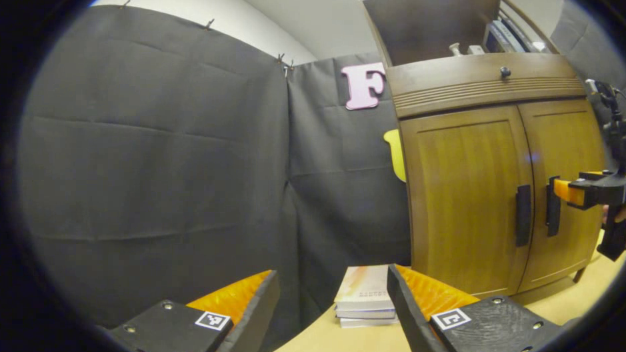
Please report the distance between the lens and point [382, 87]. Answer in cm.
86
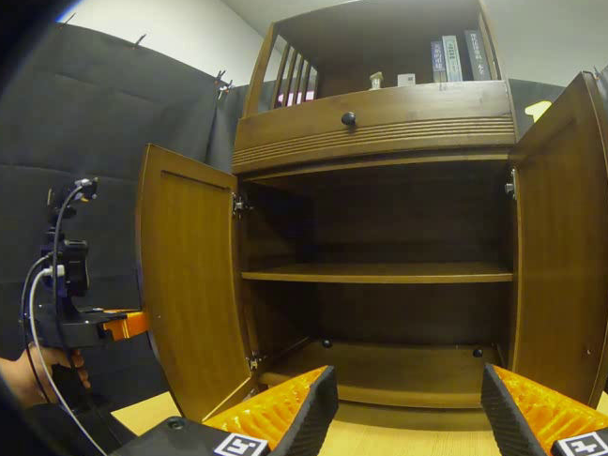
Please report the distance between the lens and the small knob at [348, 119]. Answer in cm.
49
